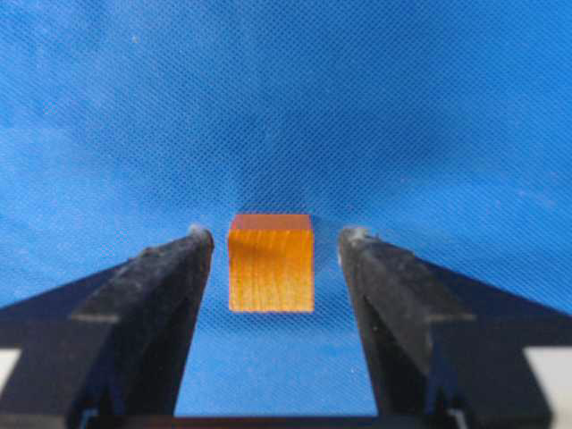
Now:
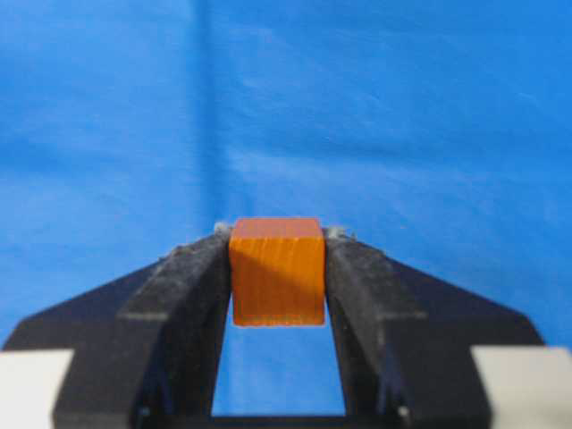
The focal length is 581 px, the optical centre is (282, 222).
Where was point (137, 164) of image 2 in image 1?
out of view
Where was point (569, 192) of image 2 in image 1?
out of view
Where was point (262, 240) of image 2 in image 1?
moved
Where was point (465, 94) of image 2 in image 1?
[420, 189]
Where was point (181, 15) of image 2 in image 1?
out of view
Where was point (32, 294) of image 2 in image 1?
out of view
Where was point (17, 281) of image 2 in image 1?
out of view
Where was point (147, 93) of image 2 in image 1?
out of view
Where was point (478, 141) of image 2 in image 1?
[453, 265]
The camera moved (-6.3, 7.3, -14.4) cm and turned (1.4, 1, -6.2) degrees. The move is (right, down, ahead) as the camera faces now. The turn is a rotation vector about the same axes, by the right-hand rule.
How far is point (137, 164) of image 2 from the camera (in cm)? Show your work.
Match in image 1: out of view, so can't triangulate
Estimated depth: about 34.7 cm
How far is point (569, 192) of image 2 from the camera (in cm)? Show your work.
Match in image 1: out of view, so can't triangulate
Estimated depth: about 34.8 cm
